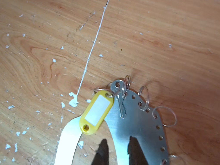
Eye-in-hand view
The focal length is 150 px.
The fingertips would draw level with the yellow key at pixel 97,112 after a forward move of 5.8cm.
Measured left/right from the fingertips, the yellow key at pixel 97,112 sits 2.2cm left.
